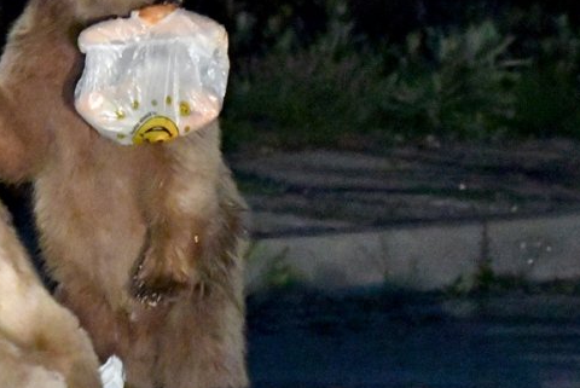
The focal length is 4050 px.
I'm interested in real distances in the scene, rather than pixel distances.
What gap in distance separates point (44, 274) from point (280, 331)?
16.3 ft

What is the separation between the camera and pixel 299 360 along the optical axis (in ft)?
52.4

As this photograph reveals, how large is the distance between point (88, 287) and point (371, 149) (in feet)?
43.7

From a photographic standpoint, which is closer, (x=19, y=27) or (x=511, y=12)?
(x=19, y=27)

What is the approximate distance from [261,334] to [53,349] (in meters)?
7.22

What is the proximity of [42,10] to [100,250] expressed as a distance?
74 cm

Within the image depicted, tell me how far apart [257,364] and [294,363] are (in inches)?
6.2

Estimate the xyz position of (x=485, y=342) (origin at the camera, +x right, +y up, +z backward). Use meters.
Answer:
(0.81, -0.62, -16.79)

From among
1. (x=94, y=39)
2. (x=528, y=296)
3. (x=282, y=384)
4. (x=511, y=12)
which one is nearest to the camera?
(x=94, y=39)

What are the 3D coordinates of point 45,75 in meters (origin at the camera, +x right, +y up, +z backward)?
(-0.71, 0.35, -11.82)

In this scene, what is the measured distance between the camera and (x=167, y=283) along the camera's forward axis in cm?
1181

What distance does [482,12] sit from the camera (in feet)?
117

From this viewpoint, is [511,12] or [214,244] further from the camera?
[511,12]

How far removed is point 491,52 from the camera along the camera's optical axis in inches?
1126

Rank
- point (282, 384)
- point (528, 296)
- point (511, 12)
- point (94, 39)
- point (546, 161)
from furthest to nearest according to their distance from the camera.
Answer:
point (511, 12)
point (546, 161)
point (528, 296)
point (282, 384)
point (94, 39)

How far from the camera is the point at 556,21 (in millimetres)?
33824

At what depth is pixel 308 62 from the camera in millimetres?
27820

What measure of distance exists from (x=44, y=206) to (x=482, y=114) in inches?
603

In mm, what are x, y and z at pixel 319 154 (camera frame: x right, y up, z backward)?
(181, 243, -24721)

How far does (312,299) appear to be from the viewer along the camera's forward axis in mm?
18700

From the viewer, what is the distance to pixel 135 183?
1202 cm

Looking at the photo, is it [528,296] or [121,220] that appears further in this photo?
[528,296]

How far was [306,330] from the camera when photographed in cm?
1732
